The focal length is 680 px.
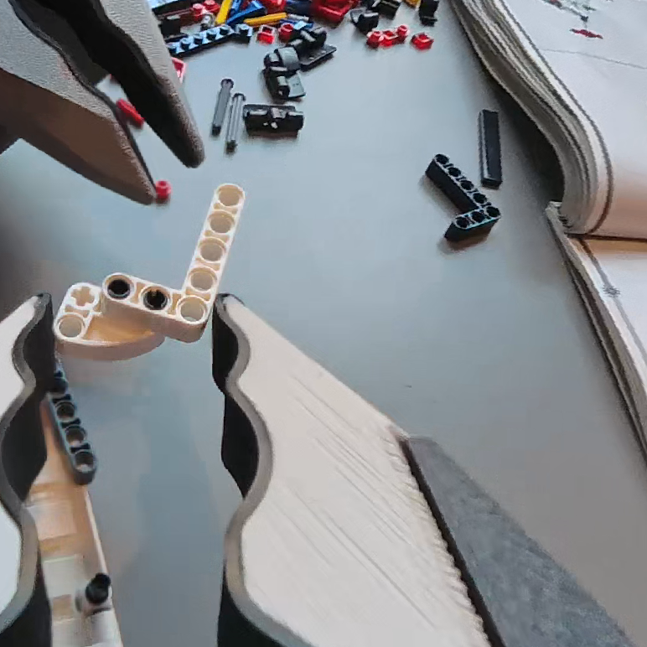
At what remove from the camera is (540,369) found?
269mm

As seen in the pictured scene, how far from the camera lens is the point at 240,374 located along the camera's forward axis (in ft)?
0.36

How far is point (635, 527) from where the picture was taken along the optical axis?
241mm

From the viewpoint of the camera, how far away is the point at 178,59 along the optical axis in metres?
0.31
